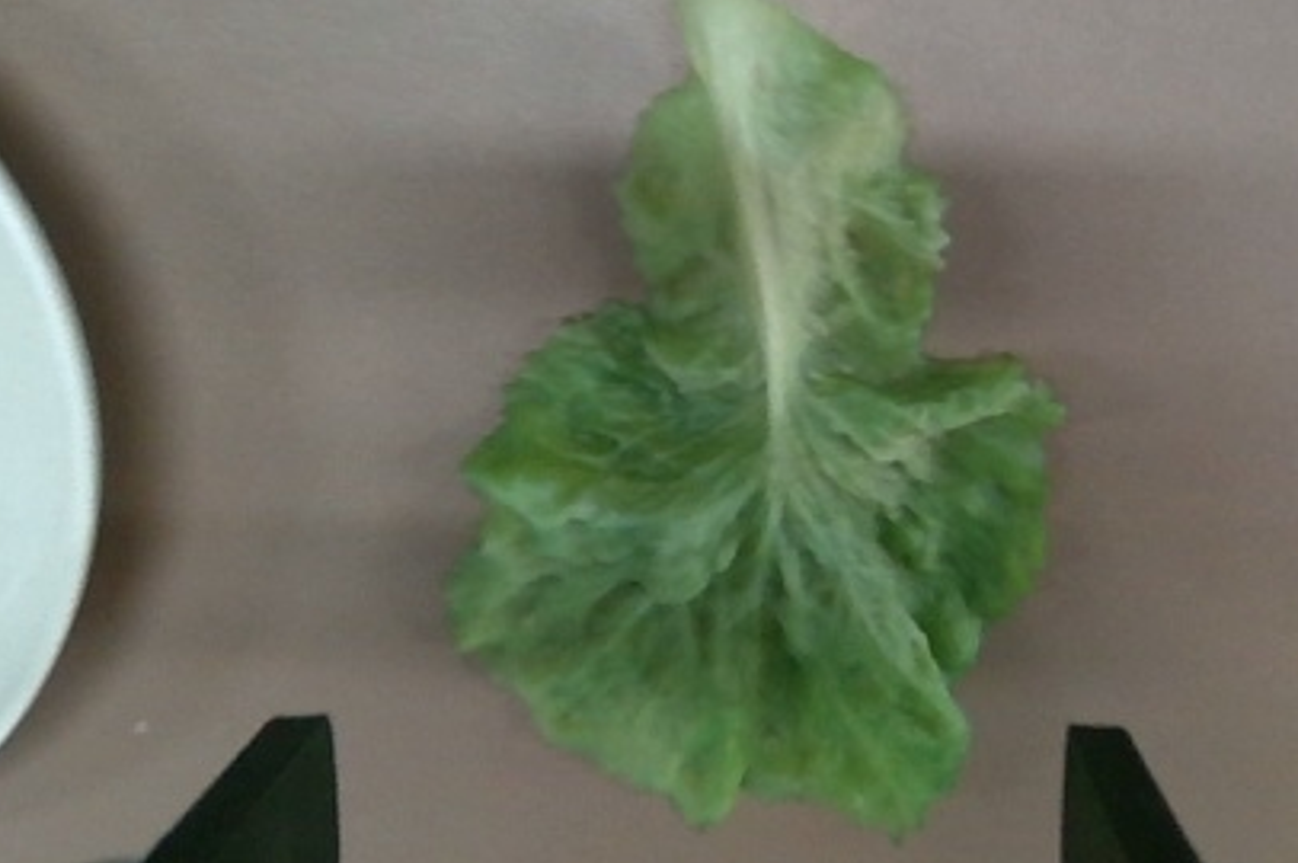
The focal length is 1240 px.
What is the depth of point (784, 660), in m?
0.252
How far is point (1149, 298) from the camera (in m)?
0.250
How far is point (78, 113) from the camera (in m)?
0.241
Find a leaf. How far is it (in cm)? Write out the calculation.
Pixel: (759, 465)
Endpoints: (640, 781), (910, 163)
Span in pixels = √((910 − 640)² + (781 − 163)²) = 674 px
Real span ≈ 14.1 cm
Distance = focal length × real span ÷ span in pixels = 1240 × 14.1 ÷ 674 = 25.9 cm
